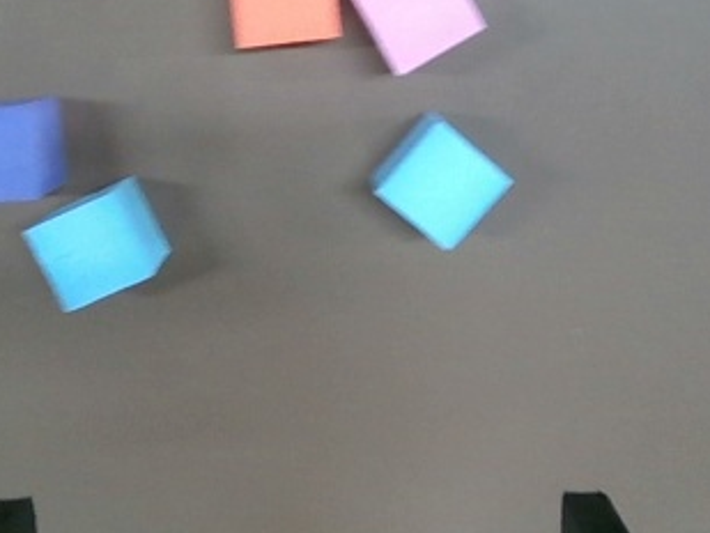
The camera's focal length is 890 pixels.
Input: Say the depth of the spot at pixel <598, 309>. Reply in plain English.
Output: Estimated at 0.637 m.
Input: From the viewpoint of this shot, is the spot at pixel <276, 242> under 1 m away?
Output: Yes.
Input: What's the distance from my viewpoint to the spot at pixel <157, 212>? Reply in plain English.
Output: It's 0.615 m away.
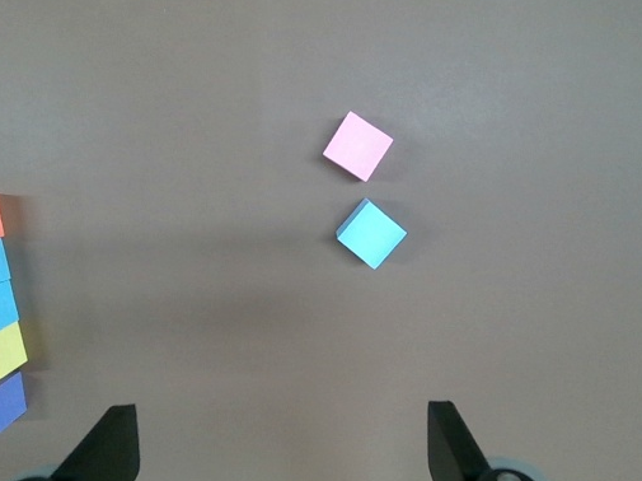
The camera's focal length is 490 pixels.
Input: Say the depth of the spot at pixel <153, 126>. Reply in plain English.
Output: Estimated at 0.635 m.
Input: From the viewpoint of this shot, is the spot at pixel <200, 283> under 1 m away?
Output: Yes.
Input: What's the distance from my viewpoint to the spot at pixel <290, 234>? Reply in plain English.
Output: It's 0.654 m away.
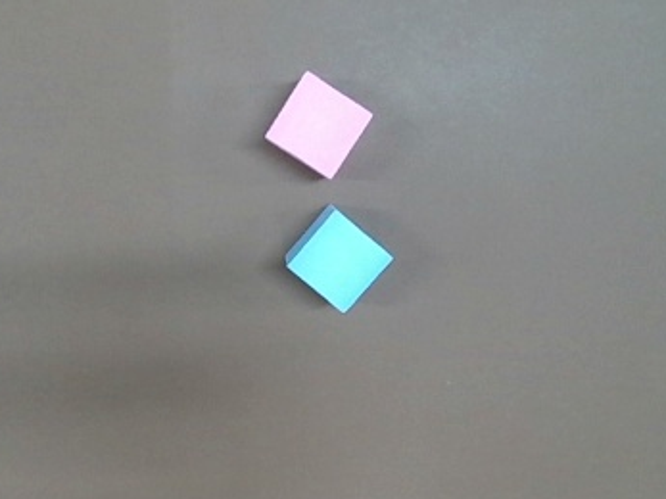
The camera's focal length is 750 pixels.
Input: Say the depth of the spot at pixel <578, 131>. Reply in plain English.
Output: Estimated at 0.648 m.
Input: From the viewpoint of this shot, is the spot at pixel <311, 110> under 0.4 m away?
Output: No.
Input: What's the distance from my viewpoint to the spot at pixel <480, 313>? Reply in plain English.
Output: It's 0.664 m away.
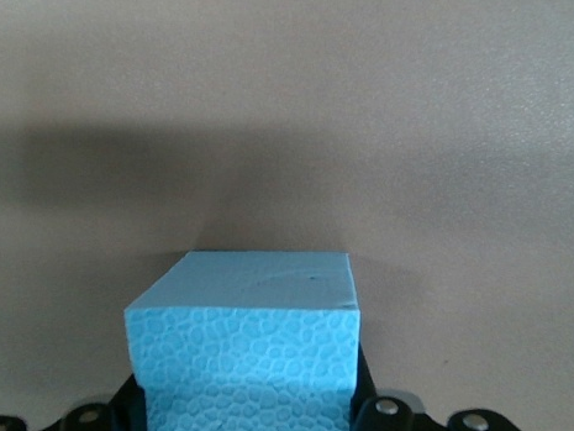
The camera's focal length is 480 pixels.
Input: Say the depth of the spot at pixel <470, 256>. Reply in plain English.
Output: Estimated at 0.171 m.
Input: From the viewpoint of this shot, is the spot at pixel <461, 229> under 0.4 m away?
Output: Yes.
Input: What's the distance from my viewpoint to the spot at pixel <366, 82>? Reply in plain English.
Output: It's 0.164 m away.
